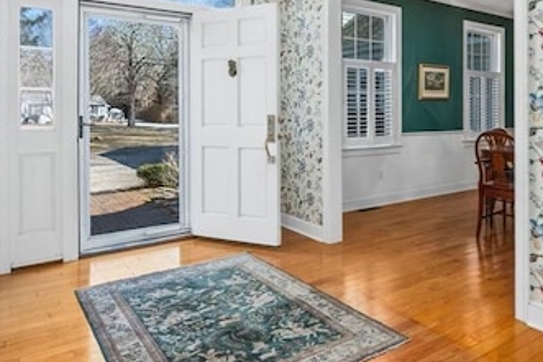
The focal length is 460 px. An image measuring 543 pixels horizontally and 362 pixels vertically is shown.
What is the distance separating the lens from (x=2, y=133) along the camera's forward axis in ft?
12.2

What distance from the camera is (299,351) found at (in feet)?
7.67

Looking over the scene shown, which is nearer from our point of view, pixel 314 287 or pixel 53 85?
pixel 314 287

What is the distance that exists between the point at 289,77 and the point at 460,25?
9.95 feet

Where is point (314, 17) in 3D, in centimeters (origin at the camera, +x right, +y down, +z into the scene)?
(38, -145, 397)

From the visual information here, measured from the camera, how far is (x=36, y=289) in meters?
3.51

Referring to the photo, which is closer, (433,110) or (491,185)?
(491,185)

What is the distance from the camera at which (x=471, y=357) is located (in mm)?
2117

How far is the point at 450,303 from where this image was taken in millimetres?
2696

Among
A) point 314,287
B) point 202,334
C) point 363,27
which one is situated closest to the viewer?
point 202,334

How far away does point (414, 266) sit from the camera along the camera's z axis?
11.0 ft

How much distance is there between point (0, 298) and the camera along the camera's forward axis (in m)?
3.37

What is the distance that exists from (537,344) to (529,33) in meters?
1.56

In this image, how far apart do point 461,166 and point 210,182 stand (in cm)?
360

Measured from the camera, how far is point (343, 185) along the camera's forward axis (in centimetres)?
539

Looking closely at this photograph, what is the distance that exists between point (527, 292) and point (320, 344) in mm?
1109

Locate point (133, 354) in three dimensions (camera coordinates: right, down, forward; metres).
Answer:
(-0.60, 0.79, 2.48)

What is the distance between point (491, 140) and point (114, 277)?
3.25 m

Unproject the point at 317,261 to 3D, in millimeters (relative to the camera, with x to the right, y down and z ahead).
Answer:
(377, 598, 3632)

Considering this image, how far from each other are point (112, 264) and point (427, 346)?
2502 mm

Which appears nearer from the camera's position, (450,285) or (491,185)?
(450,285)

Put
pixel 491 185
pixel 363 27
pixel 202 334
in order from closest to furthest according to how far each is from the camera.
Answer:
pixel 202 334
pixel 491 185
pixel 363 27

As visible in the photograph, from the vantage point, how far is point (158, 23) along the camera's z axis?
437 centimetres
